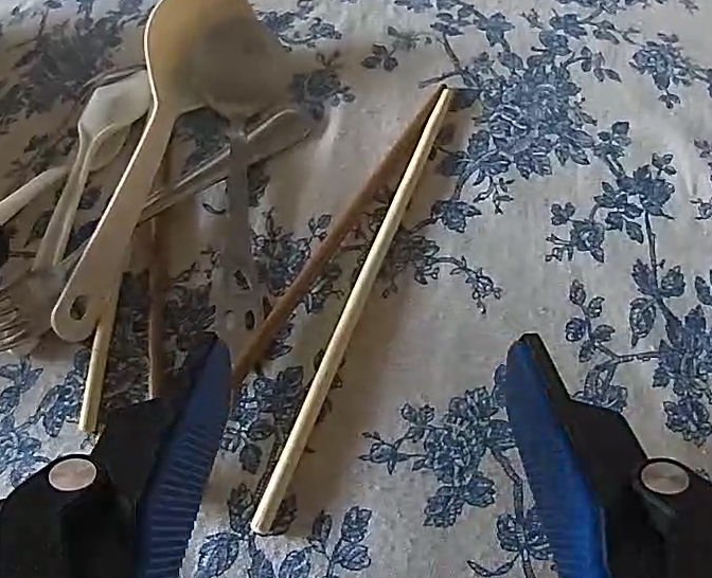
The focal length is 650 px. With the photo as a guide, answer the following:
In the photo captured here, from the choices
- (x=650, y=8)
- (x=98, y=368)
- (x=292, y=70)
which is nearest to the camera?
(x=98, y=368)

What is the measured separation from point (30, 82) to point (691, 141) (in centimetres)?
31.8

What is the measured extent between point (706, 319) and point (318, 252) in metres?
0.141

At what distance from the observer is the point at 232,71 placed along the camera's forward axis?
0.868 ft

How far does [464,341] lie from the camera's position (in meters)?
0.211

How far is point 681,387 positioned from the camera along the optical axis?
0.197 metres

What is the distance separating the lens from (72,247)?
0.234 meters

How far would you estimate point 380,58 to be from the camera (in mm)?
286

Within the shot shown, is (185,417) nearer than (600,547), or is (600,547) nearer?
(600,547)

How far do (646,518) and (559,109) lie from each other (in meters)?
0.227

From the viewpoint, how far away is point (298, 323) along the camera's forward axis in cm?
21.6

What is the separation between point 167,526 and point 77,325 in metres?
0.145

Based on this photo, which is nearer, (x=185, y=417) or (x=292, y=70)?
(x=185, y=417)

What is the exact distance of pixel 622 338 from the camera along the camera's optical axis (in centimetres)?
20.8

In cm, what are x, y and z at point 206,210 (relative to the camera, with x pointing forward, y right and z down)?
(24.2, -5.7, -2.9)

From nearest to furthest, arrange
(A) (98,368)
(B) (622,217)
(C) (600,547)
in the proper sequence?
(C) (600,547), (A) (98,368), (B) (622,217)

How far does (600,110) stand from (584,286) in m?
0.095

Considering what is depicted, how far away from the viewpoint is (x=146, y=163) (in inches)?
9.20

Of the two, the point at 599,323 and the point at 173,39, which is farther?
the point at 173,39

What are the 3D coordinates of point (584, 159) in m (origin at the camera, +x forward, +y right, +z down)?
(0.251, 0.093, -0.051)

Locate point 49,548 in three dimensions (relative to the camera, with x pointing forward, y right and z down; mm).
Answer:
(68, -36, 32)

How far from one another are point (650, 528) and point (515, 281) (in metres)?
0.153

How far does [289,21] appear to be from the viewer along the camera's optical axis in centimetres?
30.5
